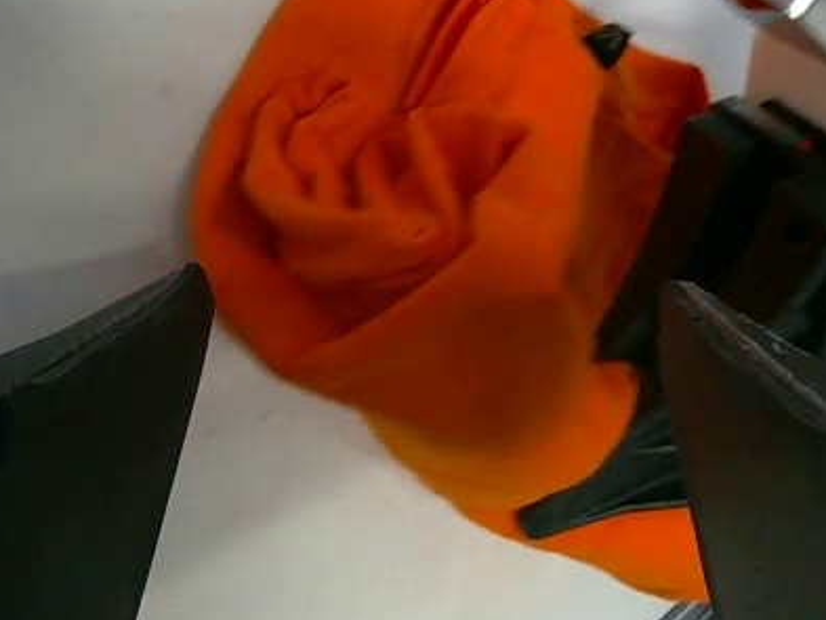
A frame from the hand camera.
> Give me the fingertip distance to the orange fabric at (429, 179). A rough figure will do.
4 cm
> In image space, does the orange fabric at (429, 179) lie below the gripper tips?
no
